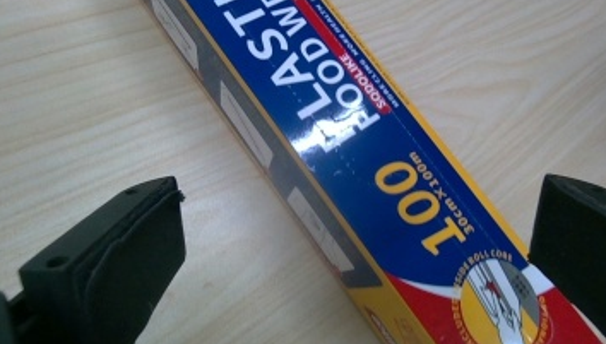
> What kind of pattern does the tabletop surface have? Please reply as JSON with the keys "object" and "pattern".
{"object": "tabletop", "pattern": "wood grain"}
> Work out how far the point at (x=19, y=204) is from the camera's viewpoint. Roughly is fine.
146 millimeters.
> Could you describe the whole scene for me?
A long, colourful carton of plastic food wrap lies diagonally on a pale wooden surface. Its top is mostly blue with yellow, red and white details. Black gripper fingers reach in from the left and right sides of the view.
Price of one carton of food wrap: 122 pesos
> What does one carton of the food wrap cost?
122 pesos
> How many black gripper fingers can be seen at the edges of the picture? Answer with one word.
Two
